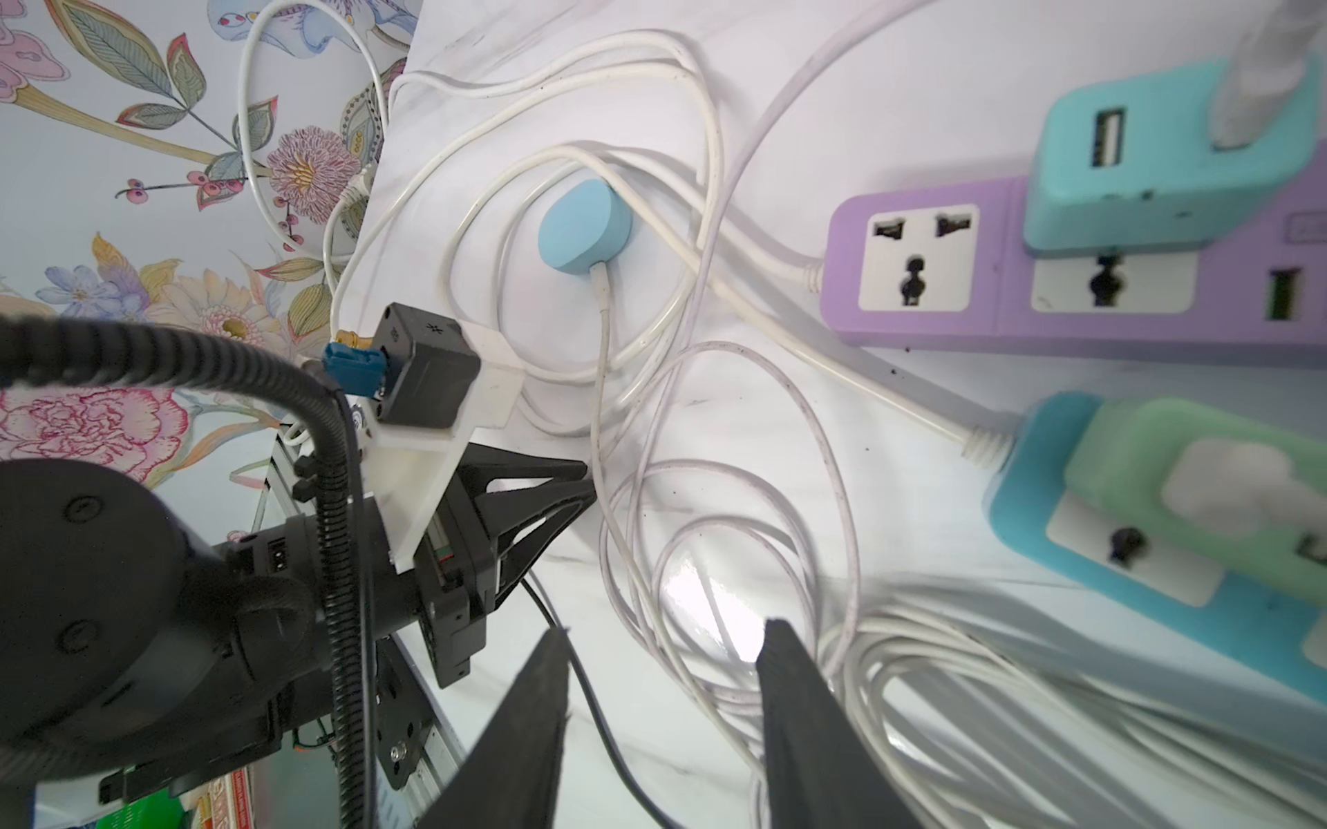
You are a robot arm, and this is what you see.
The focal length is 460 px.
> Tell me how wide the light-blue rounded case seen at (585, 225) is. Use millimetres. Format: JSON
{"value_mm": 57}
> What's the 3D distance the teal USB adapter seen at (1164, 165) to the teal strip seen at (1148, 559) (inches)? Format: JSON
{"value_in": 3.6}
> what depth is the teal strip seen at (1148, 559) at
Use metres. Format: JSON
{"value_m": 0.123}
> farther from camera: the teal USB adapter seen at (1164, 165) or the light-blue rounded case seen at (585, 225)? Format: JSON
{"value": "light-blue rounded case"}
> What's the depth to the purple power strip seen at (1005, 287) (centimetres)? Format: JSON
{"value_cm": 14.6}
